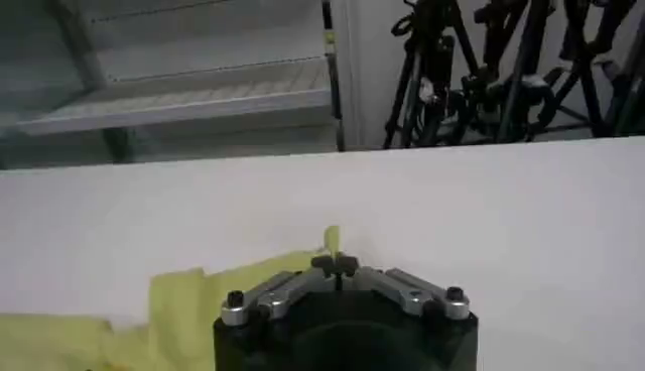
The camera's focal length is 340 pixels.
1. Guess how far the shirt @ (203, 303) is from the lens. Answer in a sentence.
The shirt @ (203, 303) appears at a camera distance of 20.7 cm.
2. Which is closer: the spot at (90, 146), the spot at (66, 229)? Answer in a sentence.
Looking at the spot at (90, 146) and the spot at (66, 229), the camera sits closer to the spot at (66, 229).
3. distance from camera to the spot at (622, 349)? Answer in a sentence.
From the viewpoint of this photo, the spot at (622, 349) is 15.1 cm away.
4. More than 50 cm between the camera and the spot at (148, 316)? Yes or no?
No
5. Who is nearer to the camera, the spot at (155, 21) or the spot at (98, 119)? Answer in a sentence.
Between the spot at (98, 119) and the spot at (155, 21), the nearer to the camera turns out to be the spot at (98, 119).
